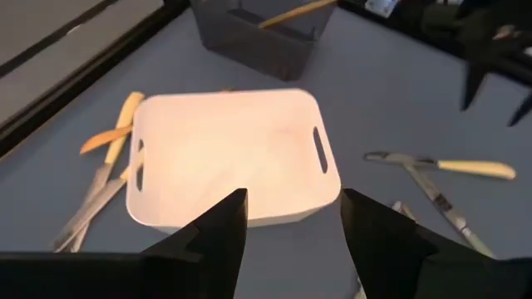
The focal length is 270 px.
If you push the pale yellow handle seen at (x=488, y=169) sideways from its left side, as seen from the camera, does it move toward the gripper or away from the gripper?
away from the gripper
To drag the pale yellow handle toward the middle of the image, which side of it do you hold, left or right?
left
